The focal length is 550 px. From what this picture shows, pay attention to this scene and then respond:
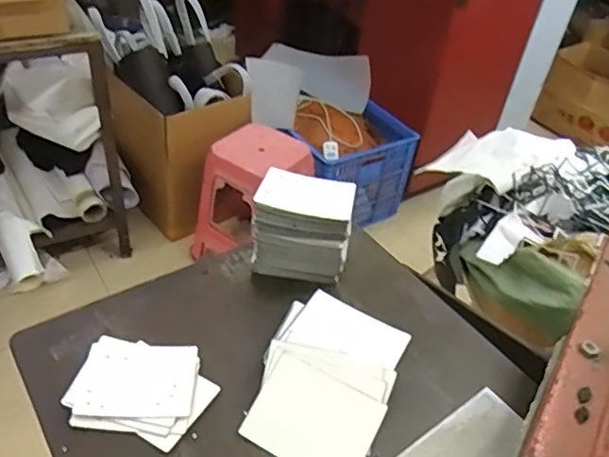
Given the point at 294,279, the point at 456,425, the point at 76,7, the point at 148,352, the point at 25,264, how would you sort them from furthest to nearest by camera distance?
the point at 25,264, the point at 76,7, the point at 294,279, the point at 148,352, the point at 456,425

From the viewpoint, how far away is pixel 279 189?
0.597m

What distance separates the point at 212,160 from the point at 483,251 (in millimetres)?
990

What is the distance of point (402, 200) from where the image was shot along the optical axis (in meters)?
2.361

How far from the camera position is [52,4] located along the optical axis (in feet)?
4.423

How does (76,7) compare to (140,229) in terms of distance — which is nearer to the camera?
(76,7)

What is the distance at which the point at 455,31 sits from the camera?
195.8cm

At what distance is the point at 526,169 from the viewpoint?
114.7 cm

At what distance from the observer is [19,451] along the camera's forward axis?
1558mm

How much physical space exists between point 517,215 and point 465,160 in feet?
0.640

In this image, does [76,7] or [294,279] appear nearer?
[294,279]

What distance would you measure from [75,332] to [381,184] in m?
1.730

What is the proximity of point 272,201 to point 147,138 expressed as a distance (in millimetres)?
1377

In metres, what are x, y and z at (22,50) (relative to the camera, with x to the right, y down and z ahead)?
(-0.719, -0.454, 1.391)

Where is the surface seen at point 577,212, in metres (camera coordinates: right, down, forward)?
(0.580, -0.033, 1.160)

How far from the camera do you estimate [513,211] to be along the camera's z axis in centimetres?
115.9

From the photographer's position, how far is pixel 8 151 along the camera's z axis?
2.022 m

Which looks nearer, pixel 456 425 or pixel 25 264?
pixel 456 425

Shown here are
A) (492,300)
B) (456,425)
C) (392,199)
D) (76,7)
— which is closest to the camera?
(456,425)

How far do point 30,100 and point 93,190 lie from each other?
0.522 m

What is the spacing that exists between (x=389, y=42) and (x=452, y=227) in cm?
116.8

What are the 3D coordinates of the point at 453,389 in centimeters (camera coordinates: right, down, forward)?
(15.1, 16.3, 55.2)

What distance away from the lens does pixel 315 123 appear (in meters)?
2.241
